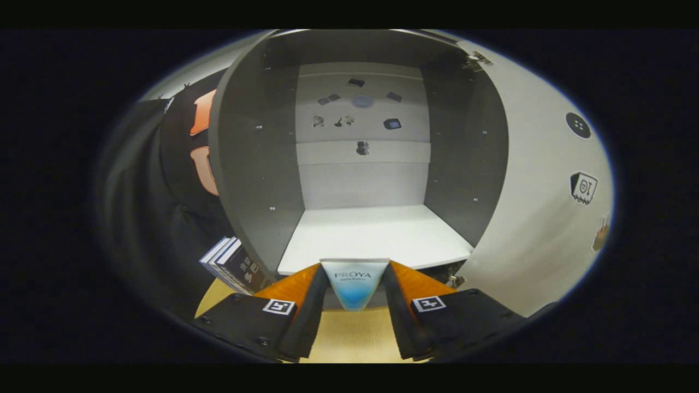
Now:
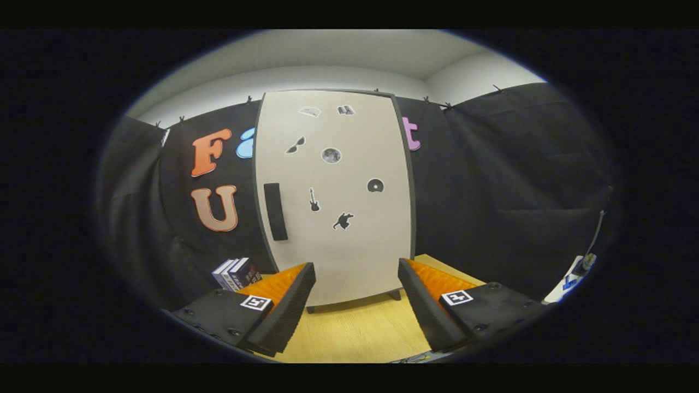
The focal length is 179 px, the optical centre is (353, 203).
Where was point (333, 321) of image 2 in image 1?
[347, 326]
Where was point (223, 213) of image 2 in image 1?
hidden
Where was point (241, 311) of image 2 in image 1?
on the gripper
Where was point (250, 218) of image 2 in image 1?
hidden
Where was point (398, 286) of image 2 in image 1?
hidden
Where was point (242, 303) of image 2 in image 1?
on the gripper
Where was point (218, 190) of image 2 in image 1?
hidden
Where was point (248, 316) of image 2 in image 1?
on the gripper
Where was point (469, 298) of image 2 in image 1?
on the gripper
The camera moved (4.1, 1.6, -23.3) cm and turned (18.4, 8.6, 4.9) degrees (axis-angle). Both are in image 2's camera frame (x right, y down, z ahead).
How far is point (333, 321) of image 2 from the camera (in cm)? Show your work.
Match in image 1: (347, 326)
Lens distortion: too large to triangulate
Estimated depth ~ 44.6 cm
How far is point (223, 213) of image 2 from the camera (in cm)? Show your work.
Match in image 1: hidden, so can't triangulate
Estimated depth ~ 79.4 cm
